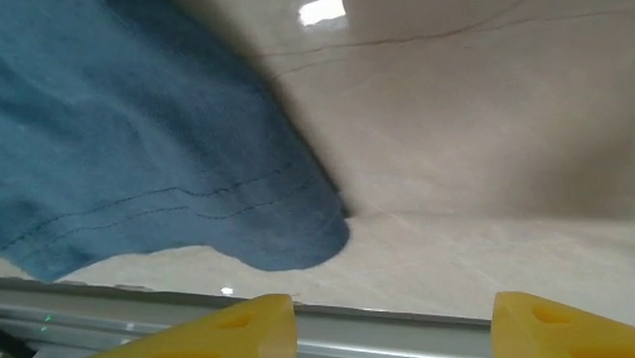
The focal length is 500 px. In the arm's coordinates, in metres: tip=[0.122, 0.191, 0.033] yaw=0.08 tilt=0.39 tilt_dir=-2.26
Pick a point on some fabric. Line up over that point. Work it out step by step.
Fabric: pixel (139, 139)
Going straight down, the gripper lands at: (421, 212)
Offset right in the picture ≈ -0.066 m
Offset up in the picture ≈ 0.011 m
Picture right, in the arm's axes = (cos(yaw), sin(yaw)) = (cos(0.08), sin(0.08)) = (0.997, 0.080)
Picture up, in the arm's axes = (-sin(yaw), cos(yaw)) = (-0.080, 0.997)
Move = offset right × picture right + offset up × picture up = -0.066 × (0.997, 0.080) + 0.011 × (-0.080, 0.997) = (-0.067, 0.006) m
Goal = tip + move = (0.122, 0.191) + (-0.067, 0.006) = (0.055, 0.197) m
Distance to move = √((-0.067)² + 0.006²) = 0.067 m
Lined up before moving (within 0.02 m)? 0.067 ≥ 0.02, so no
